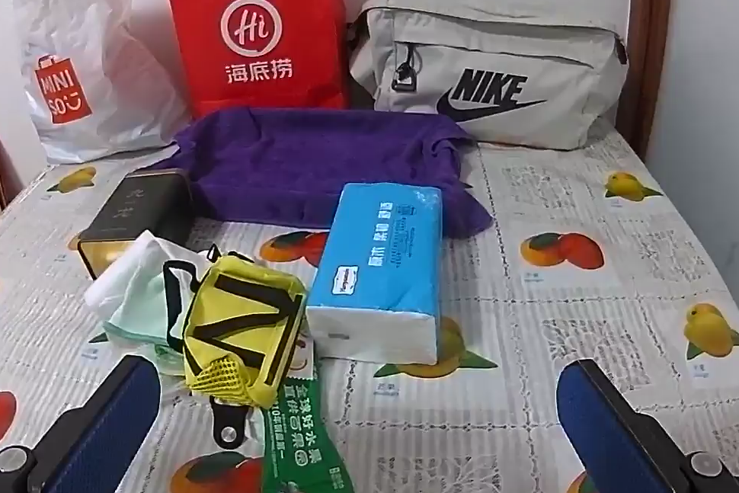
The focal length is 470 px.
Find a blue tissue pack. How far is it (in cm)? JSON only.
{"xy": [380, 264], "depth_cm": 33.4}
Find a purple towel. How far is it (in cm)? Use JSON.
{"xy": [327, 165], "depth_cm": 56.8}
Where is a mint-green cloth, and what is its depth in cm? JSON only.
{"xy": [136, 314], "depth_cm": 31.9}
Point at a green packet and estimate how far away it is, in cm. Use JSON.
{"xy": [308, 462], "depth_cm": 26.7}
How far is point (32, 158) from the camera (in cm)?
83.2
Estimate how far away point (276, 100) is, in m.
0.649
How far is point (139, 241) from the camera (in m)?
0.357
